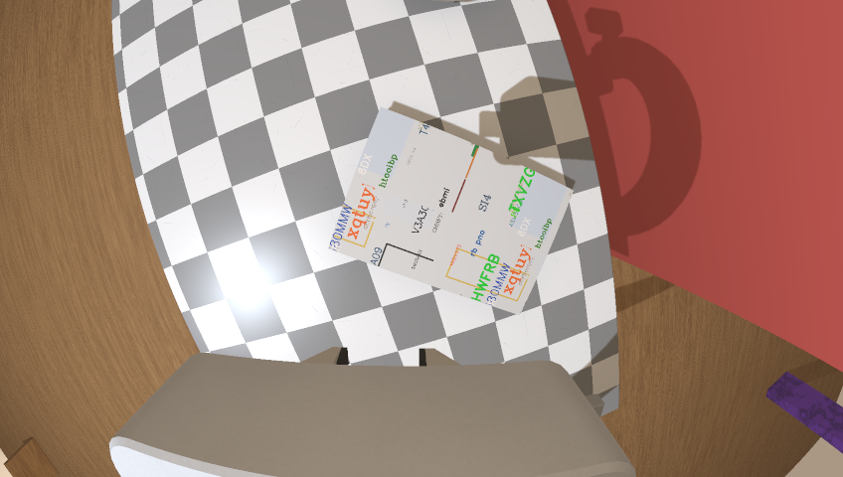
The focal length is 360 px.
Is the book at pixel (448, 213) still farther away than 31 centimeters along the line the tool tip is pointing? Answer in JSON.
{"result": false}
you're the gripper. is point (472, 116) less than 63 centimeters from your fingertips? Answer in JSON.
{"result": true}
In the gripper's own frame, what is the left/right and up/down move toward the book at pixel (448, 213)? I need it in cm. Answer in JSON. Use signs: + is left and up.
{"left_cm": -4.7, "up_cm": 2.7}
